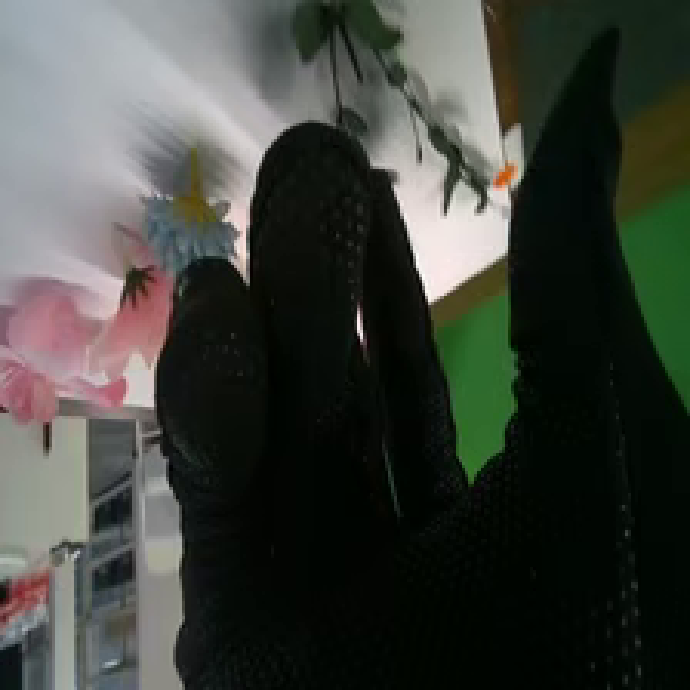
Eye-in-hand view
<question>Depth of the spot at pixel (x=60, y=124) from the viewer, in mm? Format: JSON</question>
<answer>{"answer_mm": 113}</answer>
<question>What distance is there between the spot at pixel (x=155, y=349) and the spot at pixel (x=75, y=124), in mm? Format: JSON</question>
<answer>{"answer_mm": 58}</answer>
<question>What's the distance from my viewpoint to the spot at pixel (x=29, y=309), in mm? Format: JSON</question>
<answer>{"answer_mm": 163}</answer>
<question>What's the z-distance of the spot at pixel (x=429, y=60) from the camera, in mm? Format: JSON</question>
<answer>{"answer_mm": 133}</answer>
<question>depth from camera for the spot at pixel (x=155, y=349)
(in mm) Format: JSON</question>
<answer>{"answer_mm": 153}</answer>
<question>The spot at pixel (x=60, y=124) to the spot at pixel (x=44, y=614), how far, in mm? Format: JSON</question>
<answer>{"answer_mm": 2320}</answer>
